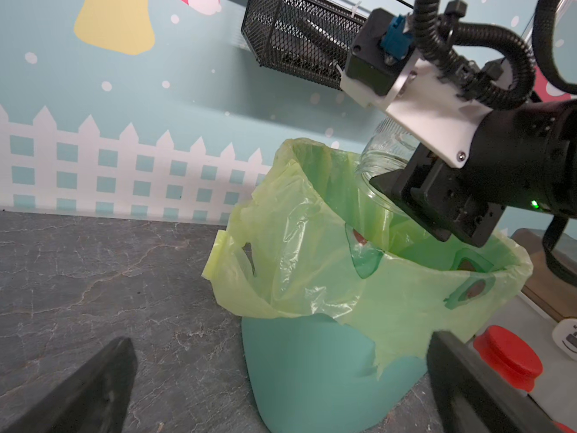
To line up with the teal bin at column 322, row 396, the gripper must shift right.
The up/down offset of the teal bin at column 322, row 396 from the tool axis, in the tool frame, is 191 mm down.
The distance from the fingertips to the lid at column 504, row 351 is 416 mm.
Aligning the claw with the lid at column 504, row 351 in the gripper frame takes 284 mm right and 246 mm down.
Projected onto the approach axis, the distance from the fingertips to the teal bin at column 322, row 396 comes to 96 mm.
